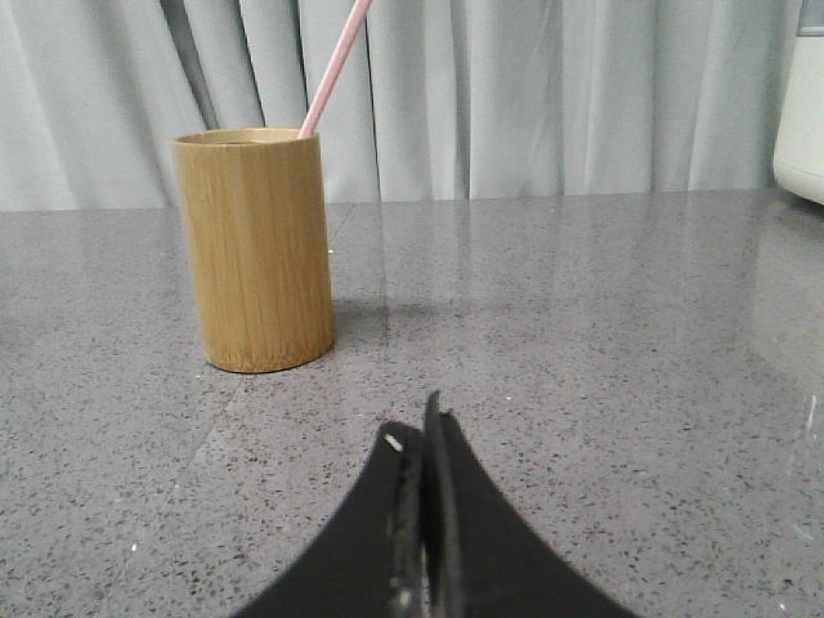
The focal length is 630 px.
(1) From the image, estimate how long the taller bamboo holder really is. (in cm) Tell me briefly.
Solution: At its longest, the taller bamboo holder measures roughly 15.0 centimeters.
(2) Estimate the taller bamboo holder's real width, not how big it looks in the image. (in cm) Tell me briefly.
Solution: The physical width of the taller bamboo holder comes out to 7.6 centimeters.
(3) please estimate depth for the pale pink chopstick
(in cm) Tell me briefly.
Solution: From where the picture was taken, the pale pink chopstick is about 34.8 centimeters away.
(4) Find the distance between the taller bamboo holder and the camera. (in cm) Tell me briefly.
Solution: From the viewpoint of this photo, the taller bamboo holder is 34.1 centimeters away.
